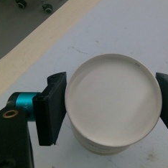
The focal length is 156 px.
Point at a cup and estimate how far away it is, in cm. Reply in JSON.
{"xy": [103, 144], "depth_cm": 6.9}
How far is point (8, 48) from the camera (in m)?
1.049
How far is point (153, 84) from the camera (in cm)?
8.1
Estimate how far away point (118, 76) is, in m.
0.082
